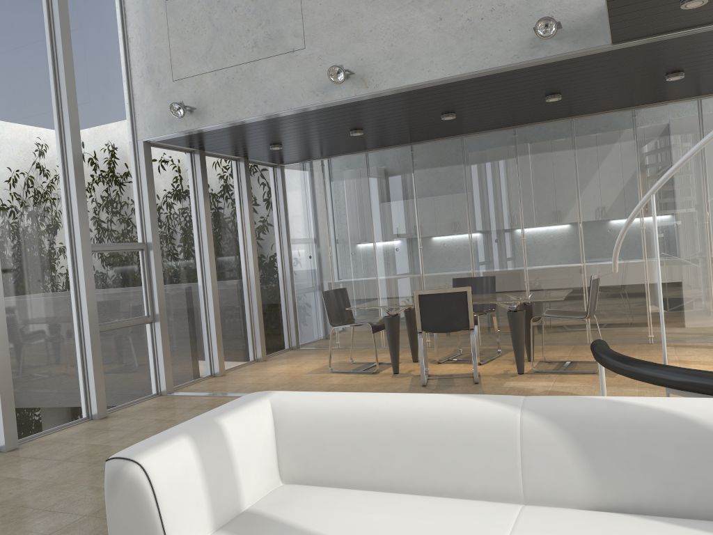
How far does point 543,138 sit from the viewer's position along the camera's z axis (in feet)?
24.4

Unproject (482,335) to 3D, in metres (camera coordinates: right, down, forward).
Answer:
(1.61, 0.87, 7.91)

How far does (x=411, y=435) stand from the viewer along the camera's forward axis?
239 cm

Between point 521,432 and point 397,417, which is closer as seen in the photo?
point 521,432

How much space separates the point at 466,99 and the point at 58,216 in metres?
3.93

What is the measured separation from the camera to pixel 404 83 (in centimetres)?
524

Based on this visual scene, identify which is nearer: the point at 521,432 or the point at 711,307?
the point at 521,432

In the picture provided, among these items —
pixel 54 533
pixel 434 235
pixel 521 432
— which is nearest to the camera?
pixel 521 432

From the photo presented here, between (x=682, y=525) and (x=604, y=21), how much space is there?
3.83m

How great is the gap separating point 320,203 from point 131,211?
9.73 feet

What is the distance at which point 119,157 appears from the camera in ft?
20.7

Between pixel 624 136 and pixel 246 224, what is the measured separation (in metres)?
4.74

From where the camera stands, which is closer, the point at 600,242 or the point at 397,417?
the point at 397,417

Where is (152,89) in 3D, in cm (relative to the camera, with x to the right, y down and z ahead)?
(-211, -183, 637)

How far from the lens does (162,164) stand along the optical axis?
6868 millimetres

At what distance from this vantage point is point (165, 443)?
220 cm

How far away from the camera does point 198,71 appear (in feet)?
20.1

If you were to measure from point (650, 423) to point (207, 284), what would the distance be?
5.96 m

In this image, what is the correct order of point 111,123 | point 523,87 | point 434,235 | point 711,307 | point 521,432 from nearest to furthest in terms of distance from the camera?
point 521,432 < point 523,87 < point 111,123 < point 711,307 < point 434,235

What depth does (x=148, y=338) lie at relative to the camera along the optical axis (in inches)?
255

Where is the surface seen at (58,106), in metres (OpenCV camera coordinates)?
(-2.72, -1.47, 5.65)

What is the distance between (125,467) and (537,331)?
6267mm

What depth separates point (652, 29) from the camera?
14.2ft
